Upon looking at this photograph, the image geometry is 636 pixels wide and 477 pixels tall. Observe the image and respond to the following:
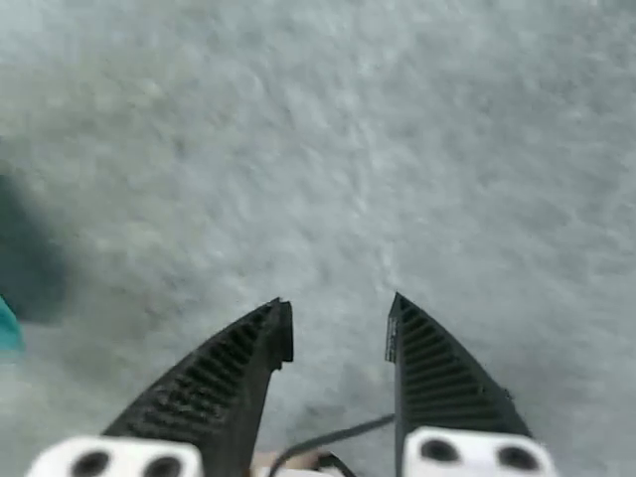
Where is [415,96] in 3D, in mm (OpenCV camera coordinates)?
(53, -69, 229)

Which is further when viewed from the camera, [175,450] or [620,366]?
[620,366]

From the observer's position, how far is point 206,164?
0.785ft

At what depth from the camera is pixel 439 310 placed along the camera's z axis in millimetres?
244

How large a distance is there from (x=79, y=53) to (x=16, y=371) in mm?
183

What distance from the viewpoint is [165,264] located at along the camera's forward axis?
0.248 m

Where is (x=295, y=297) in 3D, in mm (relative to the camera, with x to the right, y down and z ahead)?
(-9, 36, 247)

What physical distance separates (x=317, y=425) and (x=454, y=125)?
0.180 m

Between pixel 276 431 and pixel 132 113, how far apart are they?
0.631 feet

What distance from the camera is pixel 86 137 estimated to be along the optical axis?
0.240 meters

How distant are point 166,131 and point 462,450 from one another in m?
0.212

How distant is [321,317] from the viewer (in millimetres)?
248

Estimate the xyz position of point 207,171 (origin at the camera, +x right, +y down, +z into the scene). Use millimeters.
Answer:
(-56, -32, 240)

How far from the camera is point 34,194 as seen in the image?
246mm

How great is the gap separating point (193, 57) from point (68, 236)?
118 mm

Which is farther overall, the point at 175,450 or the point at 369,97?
the point at 369,97

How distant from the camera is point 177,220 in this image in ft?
0.799

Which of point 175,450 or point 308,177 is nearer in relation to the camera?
point 175,450

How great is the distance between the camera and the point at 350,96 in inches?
9.09

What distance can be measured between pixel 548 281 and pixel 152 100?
22.8 cm

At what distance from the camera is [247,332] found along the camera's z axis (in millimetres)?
114
